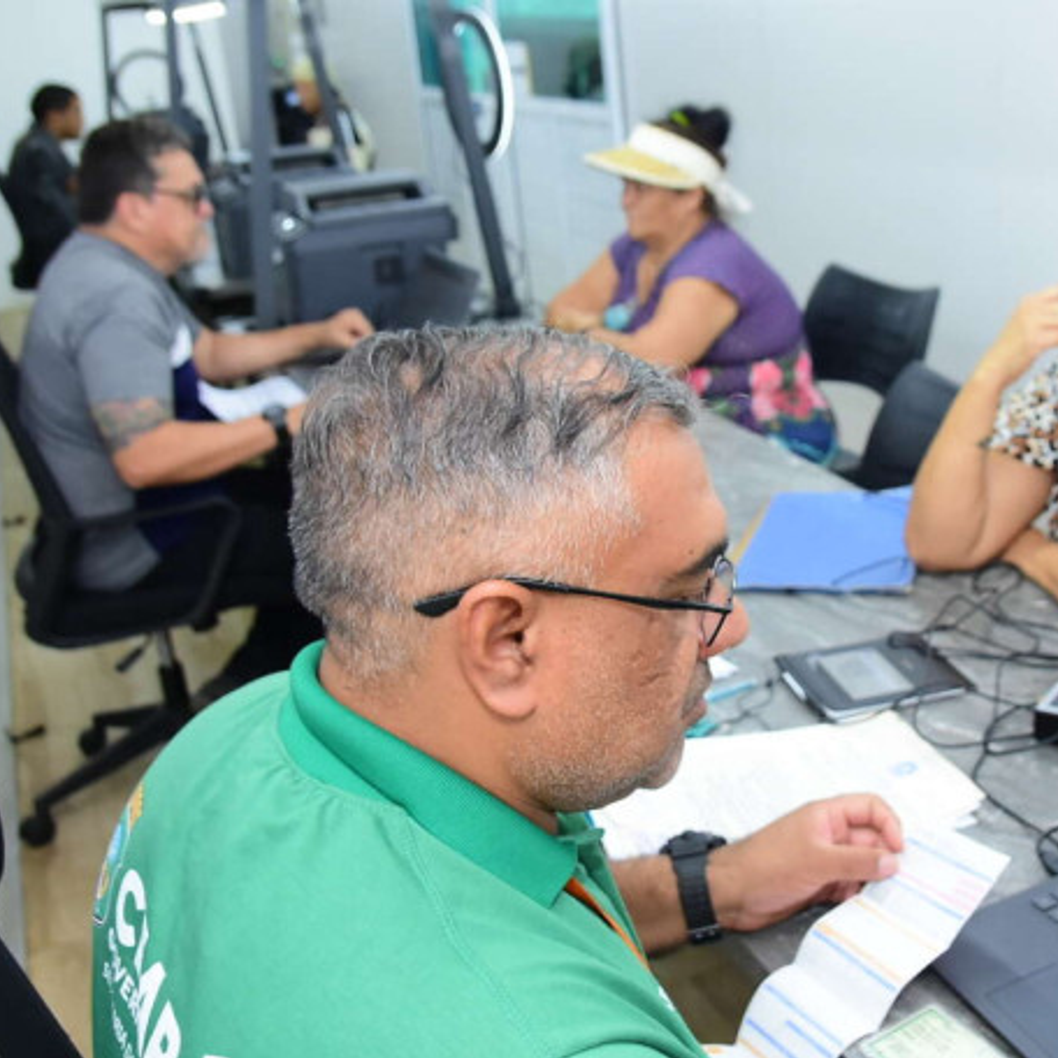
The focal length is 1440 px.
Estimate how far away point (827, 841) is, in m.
0.906
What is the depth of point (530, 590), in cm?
68.3
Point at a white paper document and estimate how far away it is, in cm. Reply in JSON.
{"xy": [794, 780], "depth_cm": 104.1}
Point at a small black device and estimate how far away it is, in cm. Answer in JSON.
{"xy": [871, 676], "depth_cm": 115.8}
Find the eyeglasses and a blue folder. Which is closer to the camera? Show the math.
Eyeglasses: at (701, 604), depth ~ 73.7 cm
Blue folder: at (829, 544), depth ~ 139.5 cm
Depths: 73.7 < 139.5
Closer: eyeglasses
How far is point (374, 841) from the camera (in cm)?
65.0
